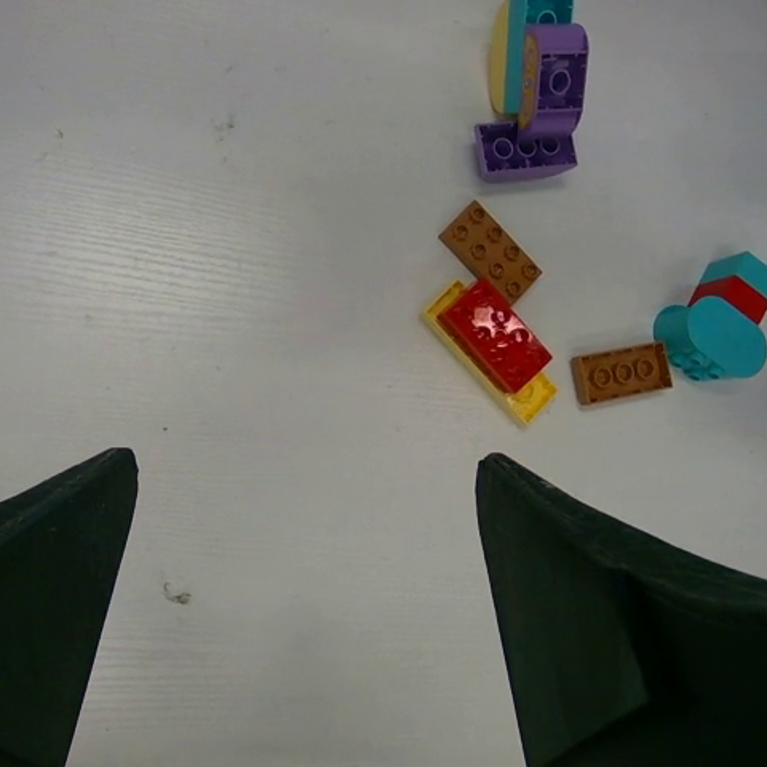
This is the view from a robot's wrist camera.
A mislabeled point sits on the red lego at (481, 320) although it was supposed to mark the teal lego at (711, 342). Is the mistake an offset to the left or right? left
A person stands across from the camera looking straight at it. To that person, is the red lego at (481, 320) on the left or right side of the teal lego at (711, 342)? right
